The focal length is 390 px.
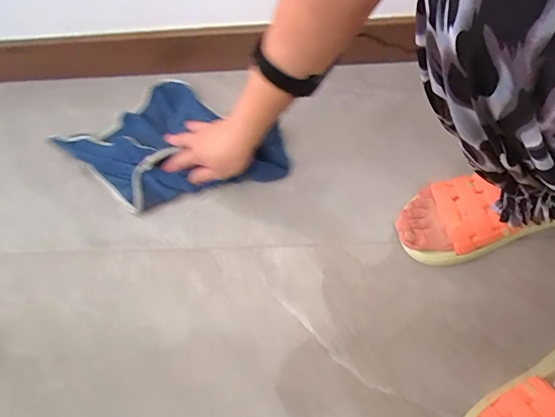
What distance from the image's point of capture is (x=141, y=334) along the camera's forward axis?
481 mm

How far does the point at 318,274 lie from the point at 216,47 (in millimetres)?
448

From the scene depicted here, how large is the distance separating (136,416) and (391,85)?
59.9 cm

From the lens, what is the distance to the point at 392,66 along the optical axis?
0.66 meters

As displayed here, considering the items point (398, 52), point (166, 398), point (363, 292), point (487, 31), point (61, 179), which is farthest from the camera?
point (398, 52)

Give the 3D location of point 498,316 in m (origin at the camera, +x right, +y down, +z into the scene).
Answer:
(0.274, 0.134, 0.487)

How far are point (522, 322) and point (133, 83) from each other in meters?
0.70

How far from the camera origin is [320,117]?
0.63 metres

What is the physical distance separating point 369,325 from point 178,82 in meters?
0.50

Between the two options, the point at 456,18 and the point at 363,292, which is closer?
the point at 456,18

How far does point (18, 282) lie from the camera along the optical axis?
0.52m

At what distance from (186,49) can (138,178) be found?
26.7 cm

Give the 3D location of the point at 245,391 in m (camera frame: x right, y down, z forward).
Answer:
(-0.036, 0.208, 0.445)

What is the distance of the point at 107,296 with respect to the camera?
20.00 inches

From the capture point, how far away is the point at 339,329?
473 mm

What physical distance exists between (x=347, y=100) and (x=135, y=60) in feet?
1.28

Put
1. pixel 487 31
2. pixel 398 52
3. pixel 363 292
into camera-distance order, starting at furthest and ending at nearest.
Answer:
pixel 398 52 → pixel 363 292 → pixel 487 31

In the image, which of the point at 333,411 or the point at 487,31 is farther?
the point at 333,411

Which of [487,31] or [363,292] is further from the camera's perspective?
[363,292]

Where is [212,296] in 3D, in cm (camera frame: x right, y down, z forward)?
(-8.3, 11.2, 49.7)

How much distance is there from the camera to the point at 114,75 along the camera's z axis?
28.78 inches

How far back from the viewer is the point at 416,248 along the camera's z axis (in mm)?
488

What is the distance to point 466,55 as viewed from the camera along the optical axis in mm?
184
